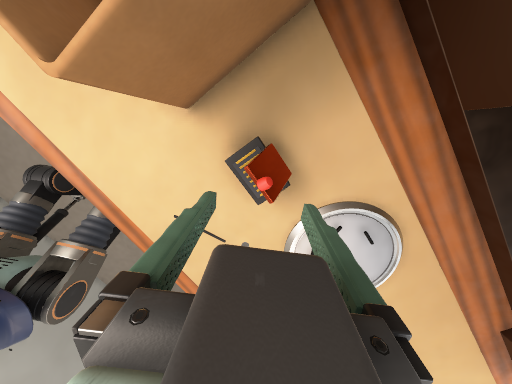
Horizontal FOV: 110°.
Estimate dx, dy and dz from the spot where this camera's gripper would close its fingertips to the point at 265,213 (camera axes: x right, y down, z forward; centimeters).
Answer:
(1.7, 3.3, 21.7)

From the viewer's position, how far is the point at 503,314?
0.453 metres

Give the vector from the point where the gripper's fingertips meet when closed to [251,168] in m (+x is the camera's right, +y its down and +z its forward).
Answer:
(-0.009, -0.042, 0.056)

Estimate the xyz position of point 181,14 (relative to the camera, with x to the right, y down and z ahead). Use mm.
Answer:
(-58, -139, 140)

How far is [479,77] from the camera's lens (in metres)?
0.230

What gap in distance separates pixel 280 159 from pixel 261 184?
0.081 meters

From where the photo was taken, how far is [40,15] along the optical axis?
0.446 ft

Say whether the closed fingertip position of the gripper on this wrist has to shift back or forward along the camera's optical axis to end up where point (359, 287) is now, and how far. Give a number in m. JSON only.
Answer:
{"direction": "back", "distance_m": 0.088}

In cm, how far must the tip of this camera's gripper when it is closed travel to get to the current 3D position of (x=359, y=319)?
11.9

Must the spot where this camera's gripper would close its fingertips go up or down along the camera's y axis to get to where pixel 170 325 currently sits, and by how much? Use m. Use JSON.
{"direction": "down", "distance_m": 0.023}

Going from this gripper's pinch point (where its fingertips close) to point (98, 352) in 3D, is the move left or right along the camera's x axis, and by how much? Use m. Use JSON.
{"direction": "left", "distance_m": 0.040}

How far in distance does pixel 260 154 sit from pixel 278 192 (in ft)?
0.190

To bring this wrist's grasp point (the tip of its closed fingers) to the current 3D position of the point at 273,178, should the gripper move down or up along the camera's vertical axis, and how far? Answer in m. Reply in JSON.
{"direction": "up", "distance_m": 0.032}

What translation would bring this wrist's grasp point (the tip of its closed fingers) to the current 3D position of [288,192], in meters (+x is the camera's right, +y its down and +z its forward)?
(0.063, -0.012, 0.198)

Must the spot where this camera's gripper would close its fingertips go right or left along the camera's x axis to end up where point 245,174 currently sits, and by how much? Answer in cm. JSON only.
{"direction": "left", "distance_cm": 2.1}

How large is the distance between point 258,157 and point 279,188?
53mm

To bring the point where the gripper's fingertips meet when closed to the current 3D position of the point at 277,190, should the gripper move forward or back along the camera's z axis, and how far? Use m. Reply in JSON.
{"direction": "forward", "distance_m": 0.080}

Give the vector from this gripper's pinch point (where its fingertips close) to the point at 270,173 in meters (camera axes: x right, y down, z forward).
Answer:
(0.017, -0.039, 0.081)

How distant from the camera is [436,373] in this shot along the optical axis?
0.534 metres

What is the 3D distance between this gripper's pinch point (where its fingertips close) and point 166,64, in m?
0.169
